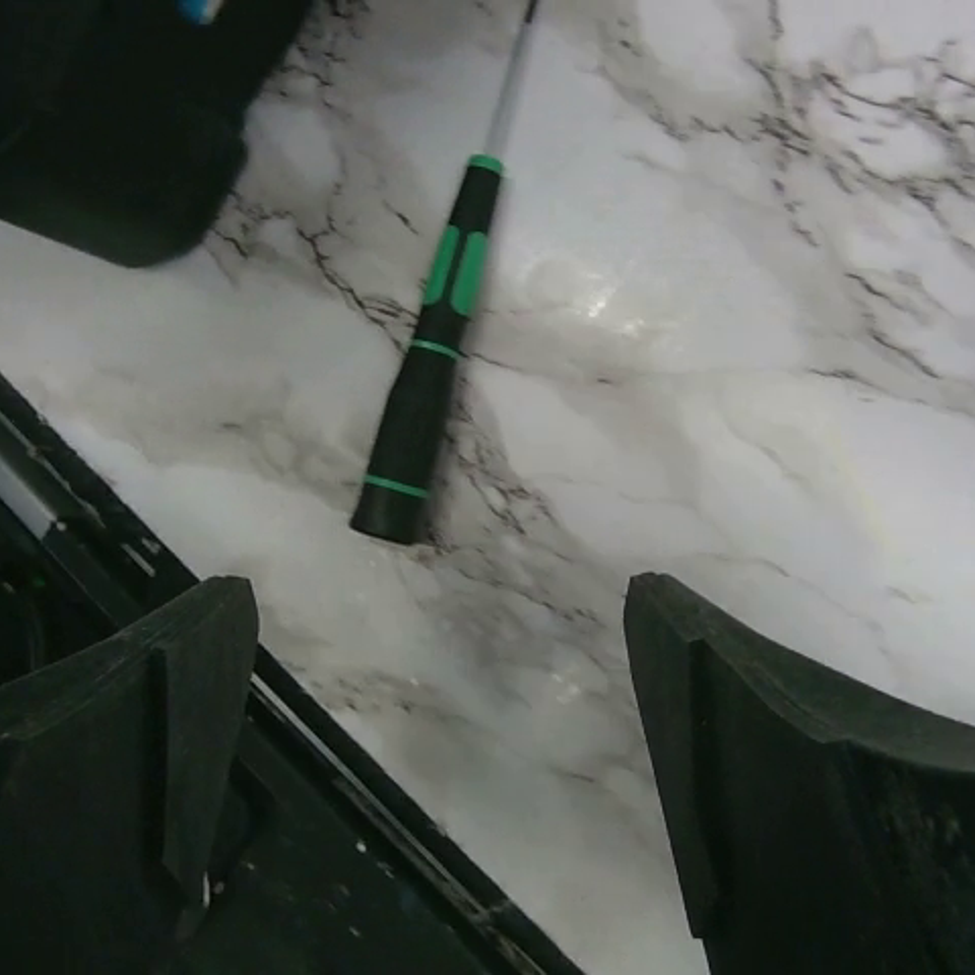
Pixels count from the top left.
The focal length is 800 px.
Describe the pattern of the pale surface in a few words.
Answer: White and grey marble with dark veins
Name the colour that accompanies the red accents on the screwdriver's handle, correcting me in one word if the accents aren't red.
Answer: Green
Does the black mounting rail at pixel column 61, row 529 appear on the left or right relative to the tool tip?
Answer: left
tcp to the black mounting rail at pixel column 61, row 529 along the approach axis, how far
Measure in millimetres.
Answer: roughly 66 mm
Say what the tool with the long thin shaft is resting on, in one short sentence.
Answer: The screwdriver is on a marble-patterned surface.
